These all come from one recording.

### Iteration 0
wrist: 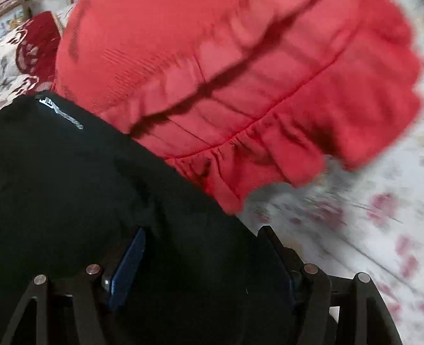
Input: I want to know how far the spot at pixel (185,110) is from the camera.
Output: approx. 0.090 metres
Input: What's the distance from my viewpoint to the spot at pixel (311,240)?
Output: approx. 0.157 metres
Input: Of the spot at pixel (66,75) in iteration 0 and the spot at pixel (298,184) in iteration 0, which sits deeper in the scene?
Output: the spot at pixel (66,75) in iteration 0
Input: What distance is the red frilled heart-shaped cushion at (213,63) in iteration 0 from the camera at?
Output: approx. 0.075 metres

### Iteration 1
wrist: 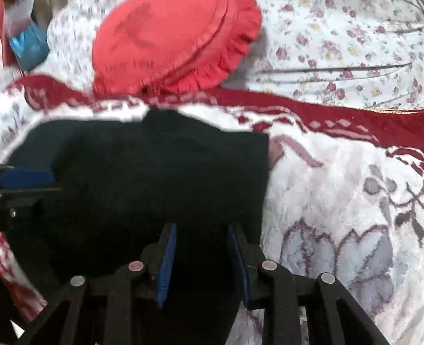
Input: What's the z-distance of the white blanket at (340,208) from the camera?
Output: approx. 0.147 metres
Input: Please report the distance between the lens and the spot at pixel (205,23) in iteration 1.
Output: approx. 0.282 metres
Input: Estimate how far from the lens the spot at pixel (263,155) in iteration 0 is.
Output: approx. 0.098 metres

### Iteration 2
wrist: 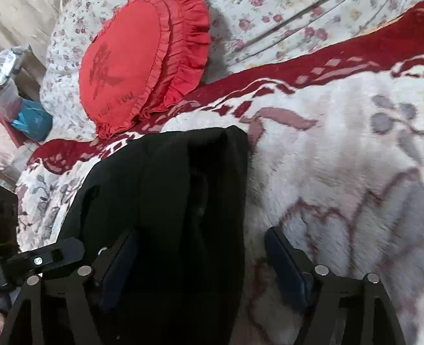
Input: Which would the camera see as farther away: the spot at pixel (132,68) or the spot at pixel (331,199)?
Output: the spot at pixel (132,68)
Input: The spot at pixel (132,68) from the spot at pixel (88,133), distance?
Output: approx. 0.409 metres
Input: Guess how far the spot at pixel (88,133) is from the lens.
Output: approx. 0.598 metres
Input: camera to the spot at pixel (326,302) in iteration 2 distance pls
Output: approx. 0.049 metres
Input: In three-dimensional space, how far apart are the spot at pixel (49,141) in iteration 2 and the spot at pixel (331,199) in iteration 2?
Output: approx. 0.844 metres
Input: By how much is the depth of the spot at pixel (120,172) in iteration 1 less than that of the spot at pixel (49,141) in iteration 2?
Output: 0.424 metres
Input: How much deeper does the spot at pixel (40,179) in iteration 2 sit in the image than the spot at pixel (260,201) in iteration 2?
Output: approx. 0.346 metres
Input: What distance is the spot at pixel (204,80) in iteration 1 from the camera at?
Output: approx. 0.336 metres
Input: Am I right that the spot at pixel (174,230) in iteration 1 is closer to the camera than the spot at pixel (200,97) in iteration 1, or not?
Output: yes
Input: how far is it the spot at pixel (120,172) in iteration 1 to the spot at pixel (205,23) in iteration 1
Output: approx. 0.311 metres
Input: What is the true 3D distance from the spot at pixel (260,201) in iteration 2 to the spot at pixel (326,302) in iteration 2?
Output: approx. 0.084 metres
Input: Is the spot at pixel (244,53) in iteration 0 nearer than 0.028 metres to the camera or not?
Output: no
